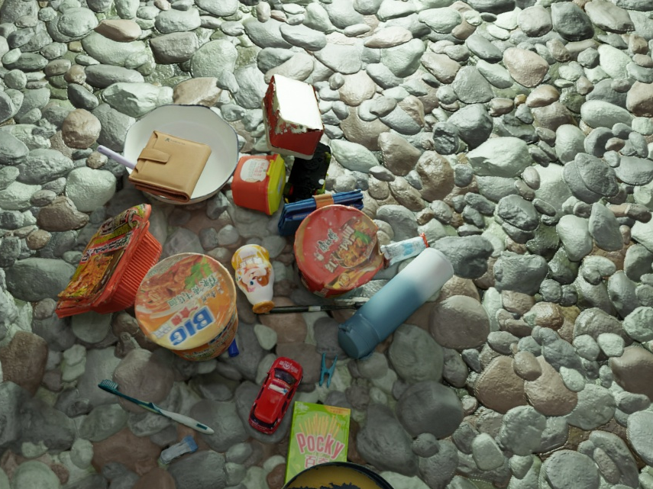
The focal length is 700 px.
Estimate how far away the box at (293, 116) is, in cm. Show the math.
Edge pixels: (293, 79), (293, 156)
Physical size parallel to the image plane ~ 13.5 cm
Size in the image = 156 - 79 = 77 px
Distance from the camera = focal length * physical size / size in the image = 700 * 13.5 / 77 = 122.7 cm
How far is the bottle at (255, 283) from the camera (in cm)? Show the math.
Edge pixels: (247, 244), (262, 313)
Physical size parallel to the image plane ~ 11.3 cm
Size in the image = sqrt((262 - 247)**2 + (313 - 244)**2) = 71 px
Distance from the camera = focal length * physical size / size in the image = 700 * 11.3 / 71 = 111.4 cm
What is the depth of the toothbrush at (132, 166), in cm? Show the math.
Edge pixels: (96, 150), (194, 183)
Physical size parallel to the image plane ~ 17.5 cm
Size in the image = sqrt((194 - 96)**2 + (183 - 150)**2) = 103 px
Distance from the camera = focal length * physical size / size in the image = 700 * 17.5 / 103 = 118.9 cm
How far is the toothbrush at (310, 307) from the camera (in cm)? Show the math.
Edge pixels: (269, 310), (365, 302)
Physical size parallel to the image plane ~ 15.5 cm
Size in the image = sqrt((365 - 269)**2 + (310 - 302)**2) = 96 px
Distance from the camera = focal length * physical size / size in the image = 700 * 15.5 / 96 = 113.0 cm
